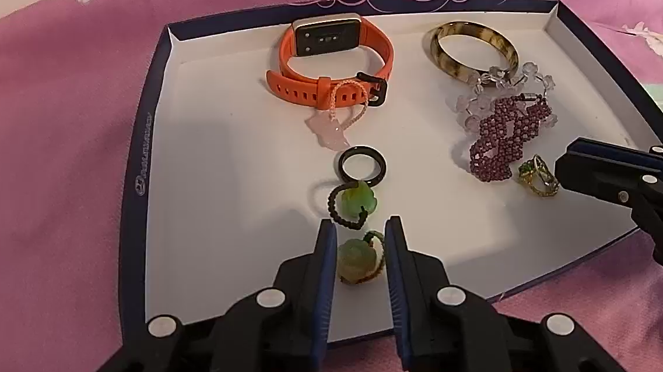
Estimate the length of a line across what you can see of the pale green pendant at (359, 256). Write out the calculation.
True span ~ 1.7 cm
Endpoints: (359, 238), (359, 283)
Span in the image = 283 - 238 = 45 px
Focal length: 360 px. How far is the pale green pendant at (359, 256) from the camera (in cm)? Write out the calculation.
Depth = focal length * true span / span in the image = 360 * 1.7 / 45 = 13.6 cm
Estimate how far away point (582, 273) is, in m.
0.14
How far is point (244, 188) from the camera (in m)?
0.16
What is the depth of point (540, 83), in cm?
20.3
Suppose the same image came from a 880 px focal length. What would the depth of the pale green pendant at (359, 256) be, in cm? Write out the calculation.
Depth = focal length * true span / span in the image = 880 * 1.7 / 45 = 33.2 cm
